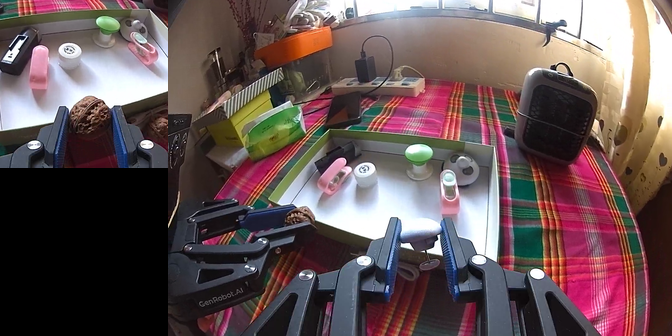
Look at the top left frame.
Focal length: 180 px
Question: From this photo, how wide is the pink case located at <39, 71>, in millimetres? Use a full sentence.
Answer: In reality, the pink case located at <39, 71> is 19 mm wide.

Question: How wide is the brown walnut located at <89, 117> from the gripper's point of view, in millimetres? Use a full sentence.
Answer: The span of the brown walnut located at <89, 117> from edge to edge is 29 mm.

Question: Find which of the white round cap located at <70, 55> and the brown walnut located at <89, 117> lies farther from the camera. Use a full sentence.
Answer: Seen from the camera, of the white round cap located at <70, 55> and the brown walnut located at <89, 117> the further one is the white round cap.

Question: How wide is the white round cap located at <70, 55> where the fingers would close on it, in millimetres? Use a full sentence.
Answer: The breadth of the white round cap located at <70, 55> is about 25 mm.

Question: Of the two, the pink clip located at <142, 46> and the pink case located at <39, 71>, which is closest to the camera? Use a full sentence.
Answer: Of the pink clip located at <142, 46> and the pink case located at <39, 71>, the one in front from the camera's view is the pink case.

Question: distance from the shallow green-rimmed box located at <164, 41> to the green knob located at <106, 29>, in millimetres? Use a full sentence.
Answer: A straight line from the shallow green-rimmed box located at <164, 41> to the green knob located at <106, 29> would be 100 mm long.

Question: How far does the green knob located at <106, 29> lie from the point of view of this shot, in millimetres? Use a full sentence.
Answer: The z-distance from the camera to the green knob located at <106, 29> is 220 mm.

